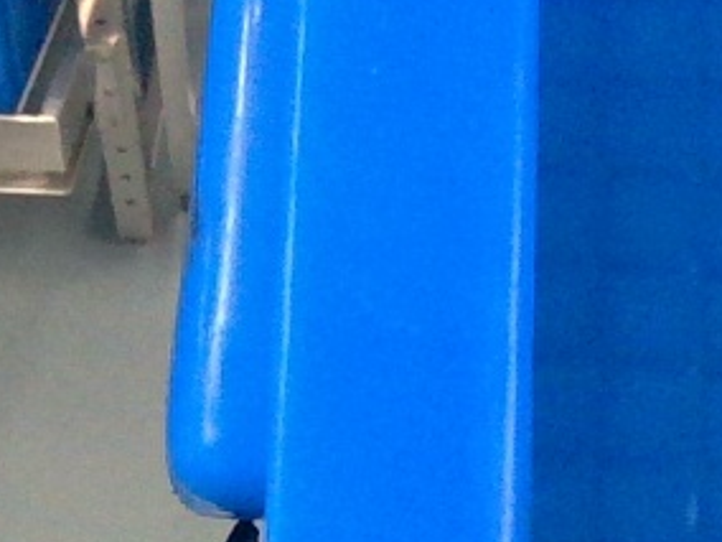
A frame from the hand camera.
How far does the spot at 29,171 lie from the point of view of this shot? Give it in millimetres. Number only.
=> 1064
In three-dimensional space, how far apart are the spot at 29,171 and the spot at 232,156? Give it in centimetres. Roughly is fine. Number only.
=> 106
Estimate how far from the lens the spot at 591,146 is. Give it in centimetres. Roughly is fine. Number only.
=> 23
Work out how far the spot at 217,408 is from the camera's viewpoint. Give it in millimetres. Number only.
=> 67
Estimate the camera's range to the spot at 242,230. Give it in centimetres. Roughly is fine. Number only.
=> 7
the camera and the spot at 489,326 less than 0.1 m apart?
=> yes
